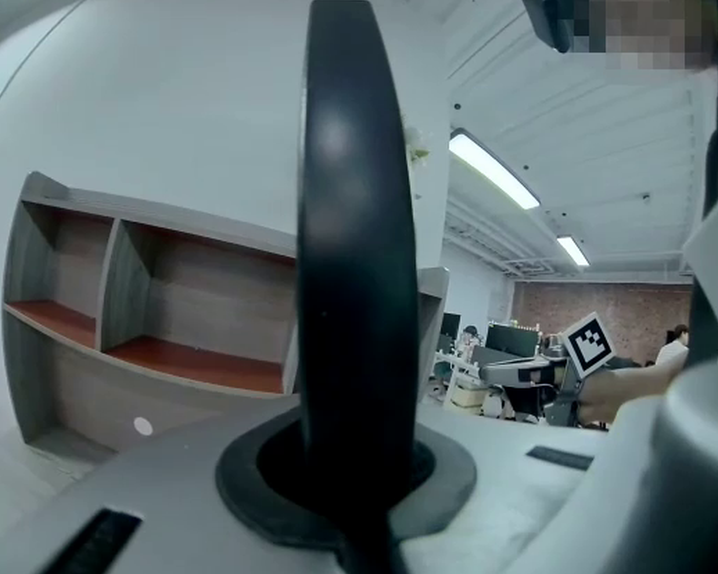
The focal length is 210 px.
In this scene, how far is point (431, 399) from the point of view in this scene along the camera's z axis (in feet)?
10.270

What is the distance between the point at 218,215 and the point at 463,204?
10.566 ft

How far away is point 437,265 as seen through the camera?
567 mm

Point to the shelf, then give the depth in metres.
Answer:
[194, 301], 0.343 metres

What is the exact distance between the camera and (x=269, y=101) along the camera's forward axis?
1.249 ft

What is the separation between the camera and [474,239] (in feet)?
12.760

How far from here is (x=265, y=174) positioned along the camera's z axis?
0.389 meters

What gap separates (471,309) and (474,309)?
0.096 meters

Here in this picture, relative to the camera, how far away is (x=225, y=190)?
359 mm

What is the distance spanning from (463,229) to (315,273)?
14.140 ft

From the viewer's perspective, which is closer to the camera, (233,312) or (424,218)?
(233,312)

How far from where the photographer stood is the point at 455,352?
2.764 metres

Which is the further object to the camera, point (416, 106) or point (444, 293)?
point (416, 106)

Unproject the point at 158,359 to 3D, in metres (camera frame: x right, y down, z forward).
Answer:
(-0.323, 0.120, 0.243)

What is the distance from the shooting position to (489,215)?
9.887ft

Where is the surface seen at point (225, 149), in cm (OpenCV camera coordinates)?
(-28.4, -30.3, 35.2)

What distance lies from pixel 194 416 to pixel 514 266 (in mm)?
5937

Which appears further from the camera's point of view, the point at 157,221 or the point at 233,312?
the point at 233,312
